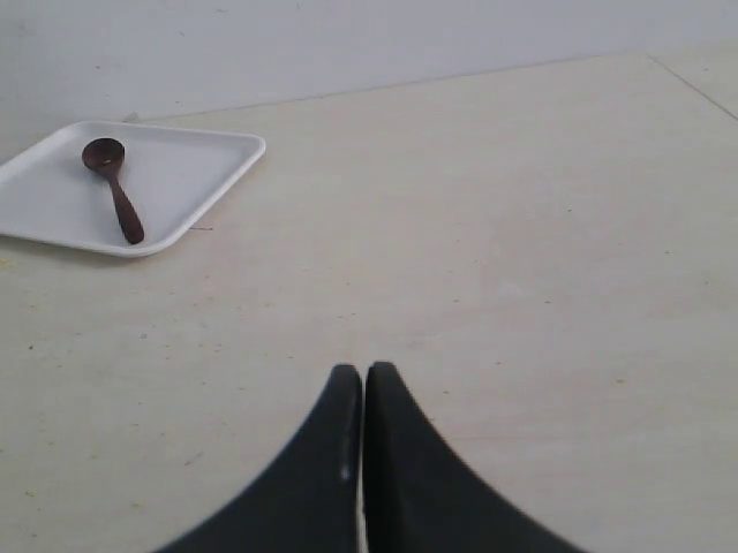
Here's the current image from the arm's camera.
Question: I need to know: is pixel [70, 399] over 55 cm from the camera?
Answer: Nope.

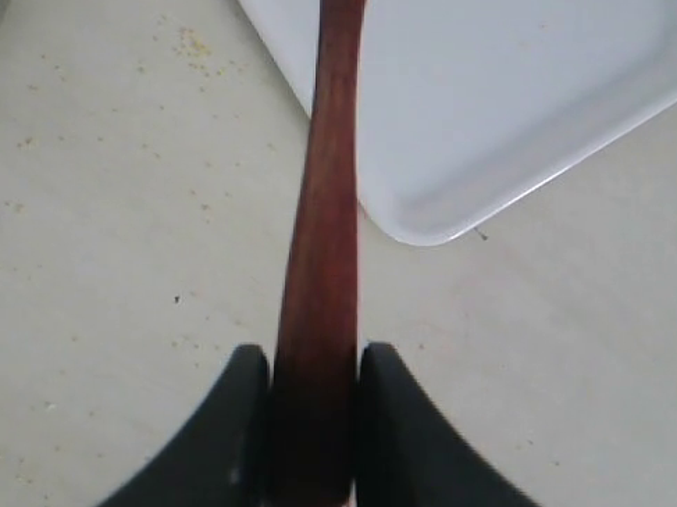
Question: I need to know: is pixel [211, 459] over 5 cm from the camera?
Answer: Yep.

